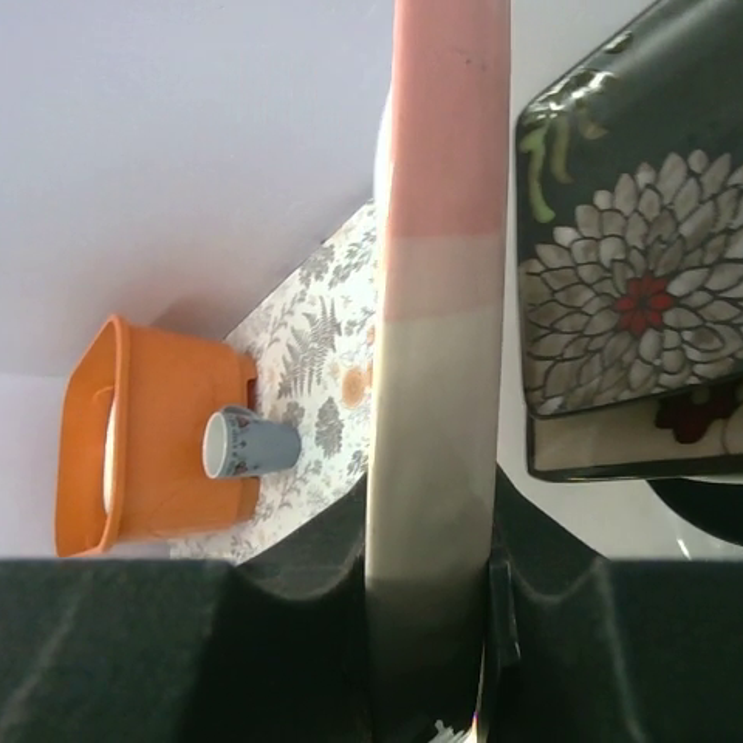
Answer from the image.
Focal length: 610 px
Operator: So how long's the small cup seen at (246, 445)? Use m. Round it.
Robot: 0.10 metres
Operator: Is the breadth of the small cup seen at (246, 445) smaller than 0.05 metres?
Robot: No
Operator: The plate seen at (728, 169) is how far from the camera? Use m. Round it.
Robot: 0.24 metres
Operator: What's the camera depth reading for the small cup seen at (246, 445)? Use m. Round it.
Robot: 0.62 metres
